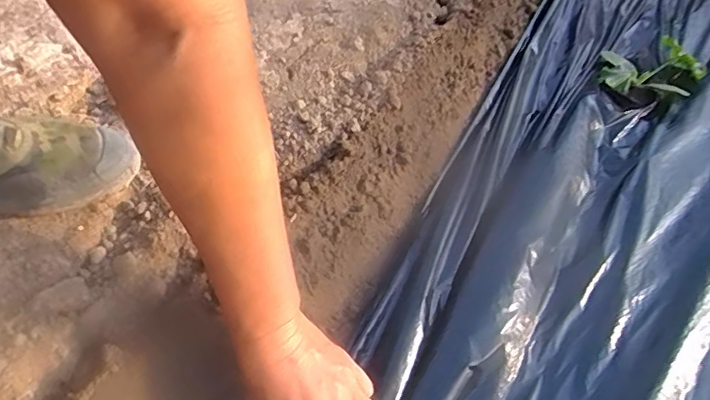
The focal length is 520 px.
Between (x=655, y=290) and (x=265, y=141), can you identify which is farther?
(x=655, y=290)

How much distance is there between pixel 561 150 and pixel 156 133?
484mm

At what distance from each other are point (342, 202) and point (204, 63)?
0.272 m

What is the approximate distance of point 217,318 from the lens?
42.6 cm

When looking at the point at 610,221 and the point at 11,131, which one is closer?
the point at 11,131

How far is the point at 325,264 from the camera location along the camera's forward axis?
500 mm

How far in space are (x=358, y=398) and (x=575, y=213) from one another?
338 millimetres

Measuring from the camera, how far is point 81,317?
1.321 feet

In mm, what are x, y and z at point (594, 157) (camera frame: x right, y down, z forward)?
(302, -53, 649)

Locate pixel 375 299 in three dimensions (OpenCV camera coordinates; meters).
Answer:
(0.021, 0.100, 0.519)

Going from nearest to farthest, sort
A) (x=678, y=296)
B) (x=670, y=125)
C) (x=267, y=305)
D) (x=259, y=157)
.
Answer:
(x=259, y=157), (x=267, y=305), (x=678, y=296), (x=670, y=125)

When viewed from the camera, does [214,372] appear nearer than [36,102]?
Yes

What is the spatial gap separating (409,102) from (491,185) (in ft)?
0.446

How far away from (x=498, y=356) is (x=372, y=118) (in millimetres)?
279

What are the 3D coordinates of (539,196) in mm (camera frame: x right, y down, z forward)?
(207, -4, 578)

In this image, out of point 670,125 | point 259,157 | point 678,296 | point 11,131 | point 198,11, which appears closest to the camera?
point 198,11

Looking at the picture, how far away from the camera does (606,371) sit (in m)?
0.477

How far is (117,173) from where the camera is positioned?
439mm

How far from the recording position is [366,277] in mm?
522

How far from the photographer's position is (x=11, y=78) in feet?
1.792

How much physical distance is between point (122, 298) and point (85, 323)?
0.031 m

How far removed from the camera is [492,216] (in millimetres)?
558

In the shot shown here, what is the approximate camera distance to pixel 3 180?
40.3 cm
